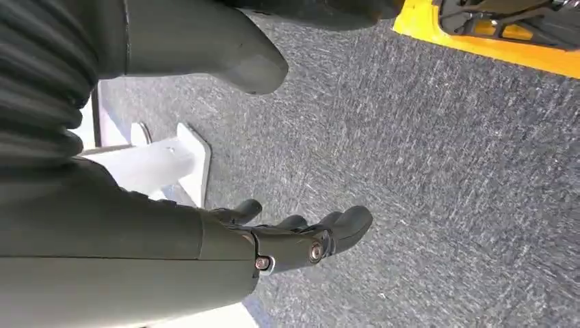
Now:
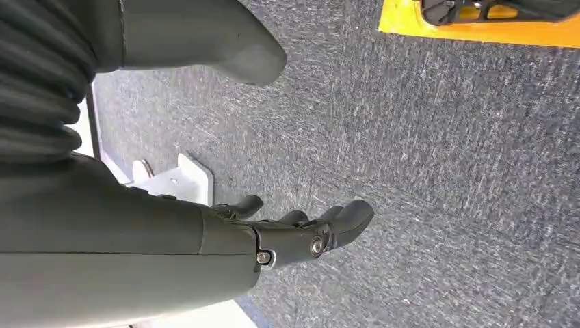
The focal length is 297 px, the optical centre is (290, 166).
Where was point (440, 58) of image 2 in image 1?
[450, 68]
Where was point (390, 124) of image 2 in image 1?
[391, 126]
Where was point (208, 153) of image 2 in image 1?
[208, 126]
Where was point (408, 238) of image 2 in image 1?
[392, 237]
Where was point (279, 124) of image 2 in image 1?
[281, 109]
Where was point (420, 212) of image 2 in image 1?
[407, 215]
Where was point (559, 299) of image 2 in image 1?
[523, 313]
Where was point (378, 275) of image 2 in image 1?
[359, 267]
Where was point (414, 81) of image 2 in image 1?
[421, 87]
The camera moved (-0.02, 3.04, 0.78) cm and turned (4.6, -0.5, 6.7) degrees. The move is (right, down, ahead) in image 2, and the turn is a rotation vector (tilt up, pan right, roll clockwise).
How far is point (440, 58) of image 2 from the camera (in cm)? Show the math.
Match in image 1: (450, 68)
Lens distortion: small
With the camera's turn undone = (450, 68) rotated by (-4.6, 0.5, -6.7) degrees = (438, 76)
Shift in y = 76 - 58 = 18 px
Pixels from centre = 76 - 166 = -90 px
Depth = (focal length × move down - pixels from centre × move ahead) / shift = (297 × 3.04 - (-90) × 0.78) / 18 = (902.88 - (-70.2)) / 18 = 973.08 / 18 = 54.1 cm
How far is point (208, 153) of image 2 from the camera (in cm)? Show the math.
Match in image 1: (208, 126)
Lens distortion: small
With the camera's turn undone = (208, 126) rotated by (-4.6, 0.5, -6.7) degrees = (209, 160)
Shift in y = 160 - 153 = 7 px, too small to triangulate
Depth by eye ≈ 122.2 cm
